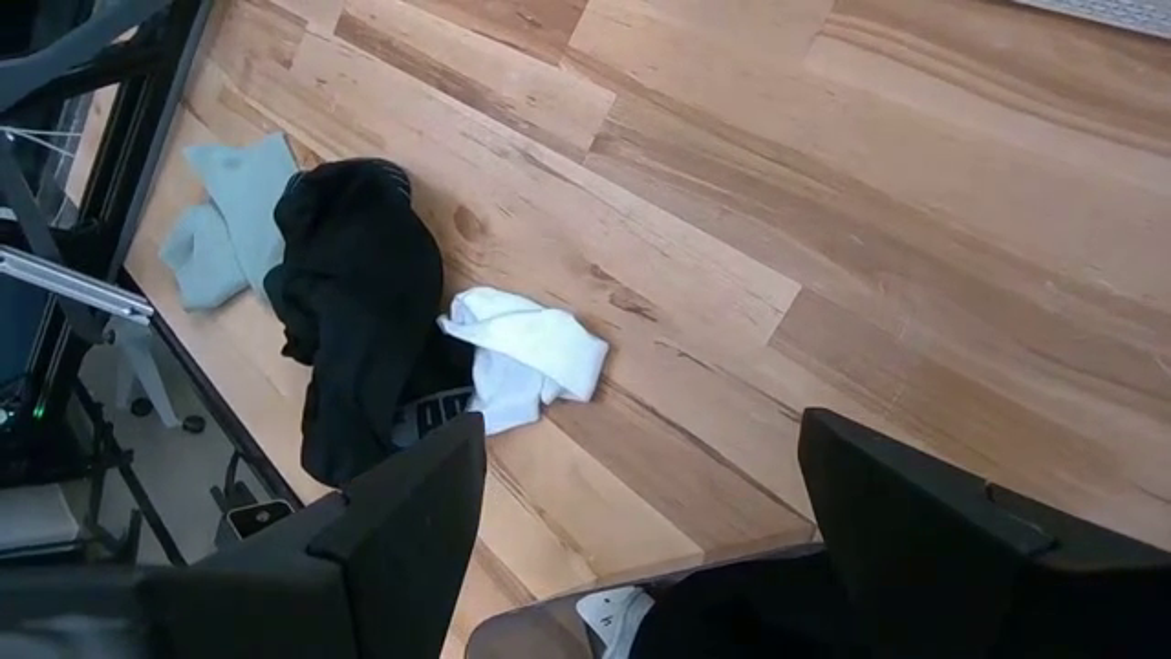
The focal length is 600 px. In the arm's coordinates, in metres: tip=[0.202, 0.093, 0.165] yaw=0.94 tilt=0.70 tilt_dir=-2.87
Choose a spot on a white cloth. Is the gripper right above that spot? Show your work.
White cloth: at (538, 354)
Going straight down, the gripper lands at: (852, 393)
Offset right in the picture ≈ -0.153 m
Offset up in the picture ≈ 0.017 m
Picture right, in the arm's axes = (cos(yaw), sin(yaw)) = (cos(0.94), sin(0.94)) = (0.590, 0.808)
Picture up, in the arm's axes = (-sin(yaw), cos(yaw)) = (-0.808, 0.590)
Move = offset right × picture right + offset up × picture up = -0.153 × (0.590, 0.808) + 0.017 × (-0.808, 0.590) = (-0.104, -0.114) m
Goal = tip + move = (0.202, 0.093) + (-0.104, -0.114) = (0.098, -0.021) m
Distance to move = √((-0.104)² + (-0.114)²) = 0.154 m
Lined up (within 0.02 m)? 0.154 ≥ 0.02, so no
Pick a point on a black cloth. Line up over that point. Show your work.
Black cloth: at (355, 284)
Going straight down, the gripper lands at: (852, 393)
Offset right in the picture ≈ -0.276 m
Offset up in the picture ≈ 0.061 m
Picture right, in the arm's axes = (cos(yaw), sin(yaw)) = (cos(0.94), sin(0.94)) = (0.590, 0.808)
Picture up, in the arm's axes = (-sin(yaw), cos(yaw)) = (-0.808, 0.590)
Move = offset right × picture right + offset up × picture up = -0.276 × (0.590, 0.808) + 0.061 × (-0.808, 0.590) = (-0.212, -0.187) m
Goal = tip + move = (0.202, 0.093) + (-0.212, -0.187) = (-0.010, -0.094) m
Distance to move = √((-0.212)² + (-0.187)²) = 0.283 m
Lined up already (within 0.02 m)? 0.283 ≥ 0.02, so no
